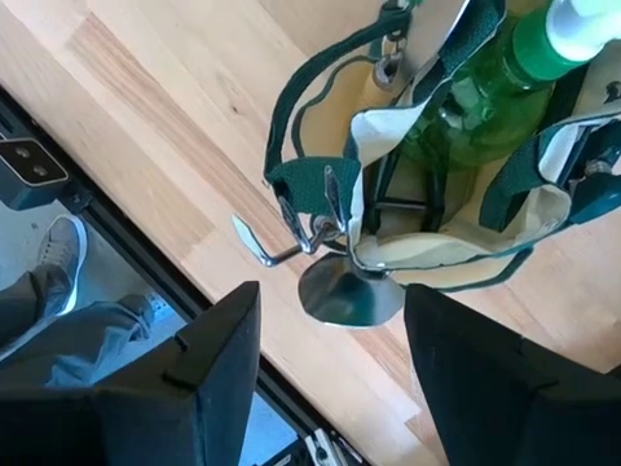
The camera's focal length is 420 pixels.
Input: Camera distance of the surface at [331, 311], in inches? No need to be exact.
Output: 7
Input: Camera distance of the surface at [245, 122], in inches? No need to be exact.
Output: 13
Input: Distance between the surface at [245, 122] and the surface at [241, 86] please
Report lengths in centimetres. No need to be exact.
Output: 3
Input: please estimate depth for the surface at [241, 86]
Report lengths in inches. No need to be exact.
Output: 12
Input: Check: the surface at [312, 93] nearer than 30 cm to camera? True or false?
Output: True.
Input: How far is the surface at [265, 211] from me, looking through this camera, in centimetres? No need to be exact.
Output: 33
